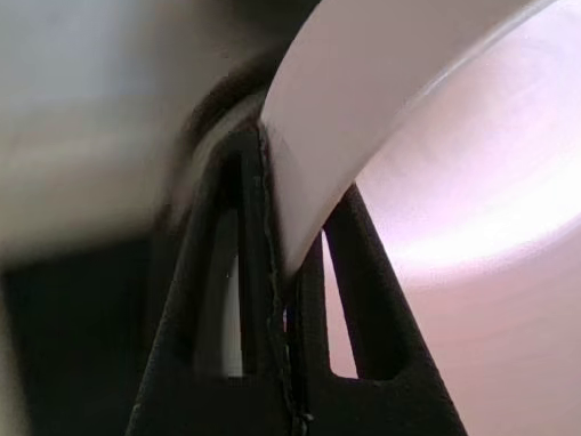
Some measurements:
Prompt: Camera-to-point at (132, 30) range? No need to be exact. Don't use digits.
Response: forty-four centimetres

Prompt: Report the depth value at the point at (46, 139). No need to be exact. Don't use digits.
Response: forty-eight centimetres

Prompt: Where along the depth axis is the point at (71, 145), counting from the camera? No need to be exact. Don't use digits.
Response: forty-nine centimetres

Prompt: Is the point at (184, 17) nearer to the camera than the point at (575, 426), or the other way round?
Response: the point at (575, 426)

